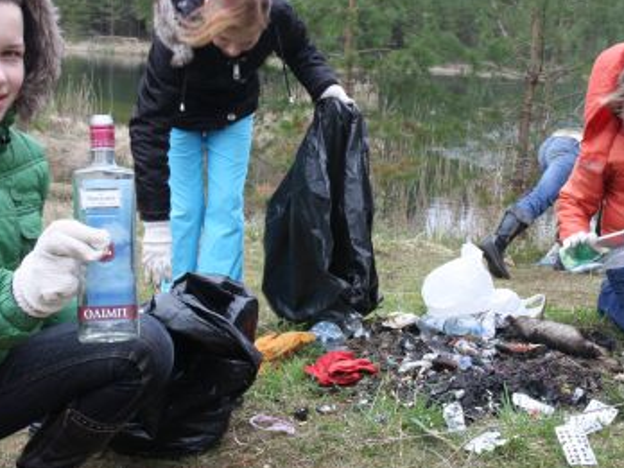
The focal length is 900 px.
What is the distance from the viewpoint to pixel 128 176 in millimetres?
1798

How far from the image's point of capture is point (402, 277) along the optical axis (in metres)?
5.27

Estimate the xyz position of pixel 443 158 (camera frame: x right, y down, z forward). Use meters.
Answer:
(1.63, -0.93, 11.05)

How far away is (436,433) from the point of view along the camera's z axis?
2580mm

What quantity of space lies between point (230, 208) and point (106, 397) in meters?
1.88

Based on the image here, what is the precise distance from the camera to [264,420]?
2726 millimetres

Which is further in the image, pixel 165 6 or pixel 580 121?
pixel 580 121

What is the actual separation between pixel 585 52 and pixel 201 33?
7302mm

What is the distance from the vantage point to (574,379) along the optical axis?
2.93m

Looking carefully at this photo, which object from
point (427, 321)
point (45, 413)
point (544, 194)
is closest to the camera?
point (45, 413)

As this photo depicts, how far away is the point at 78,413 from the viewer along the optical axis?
204 cm

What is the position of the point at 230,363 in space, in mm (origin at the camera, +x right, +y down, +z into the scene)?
(-214, 342, 2399)

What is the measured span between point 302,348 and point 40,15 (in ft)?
5.38

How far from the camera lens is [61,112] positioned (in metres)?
13.1

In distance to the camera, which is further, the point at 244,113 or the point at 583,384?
the point at 244,113

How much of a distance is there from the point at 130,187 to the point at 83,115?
1170 centimetres

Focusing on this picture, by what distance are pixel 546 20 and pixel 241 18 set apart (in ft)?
21.4

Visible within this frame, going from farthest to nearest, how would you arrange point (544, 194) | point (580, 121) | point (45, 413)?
point (580, 121), point (544, 194), point (45, 413)

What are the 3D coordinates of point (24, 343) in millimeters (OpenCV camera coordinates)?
(-642, 245, 2063)

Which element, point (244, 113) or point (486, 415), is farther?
point (244, 113)

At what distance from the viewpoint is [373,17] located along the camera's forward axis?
36.5 ft

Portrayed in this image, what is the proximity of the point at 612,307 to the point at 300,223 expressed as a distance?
1.34m

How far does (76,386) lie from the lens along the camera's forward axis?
2023mm
